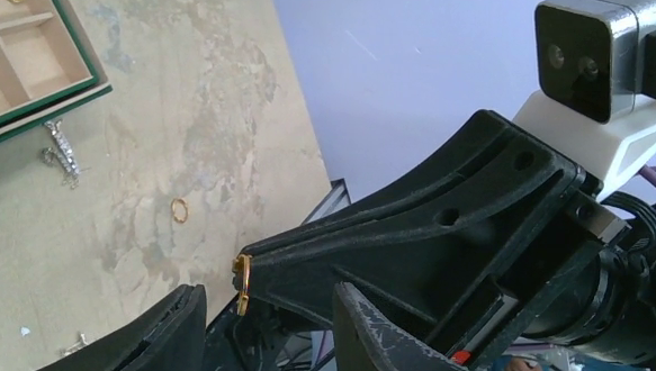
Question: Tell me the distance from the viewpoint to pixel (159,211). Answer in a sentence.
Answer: Along the camera's viewing axis, pixel (159,211) is 405 mm out.

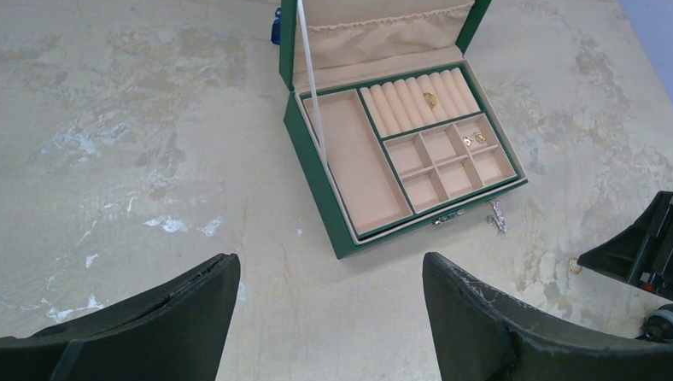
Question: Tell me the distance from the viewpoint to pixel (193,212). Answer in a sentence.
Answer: Along the camera's viewing axis, pixel (193,212) is 368 mm out.

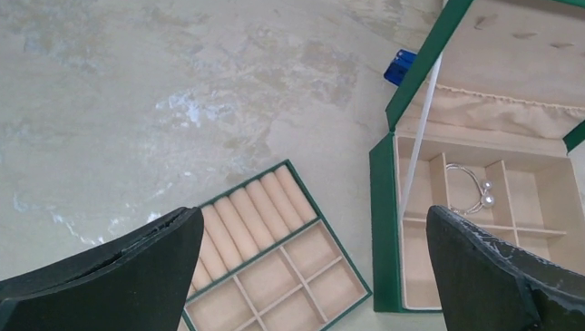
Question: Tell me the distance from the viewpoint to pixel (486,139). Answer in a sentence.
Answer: Along the camera's viewing axis, pixel (486,139) is 405 mm out.

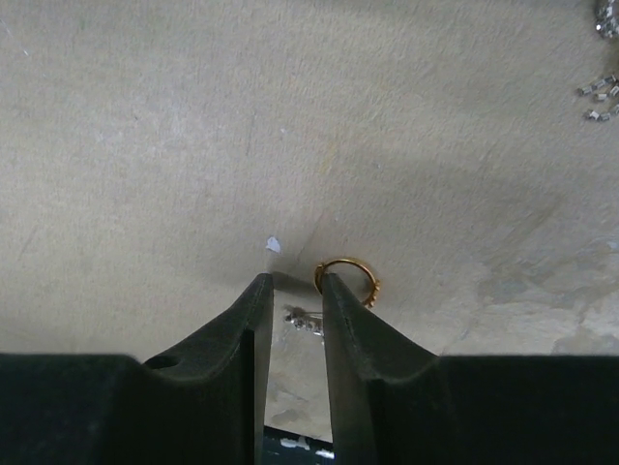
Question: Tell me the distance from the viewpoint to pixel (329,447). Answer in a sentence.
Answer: Along the camera's viewing axis, pixel (329,447) is 195 mm out.

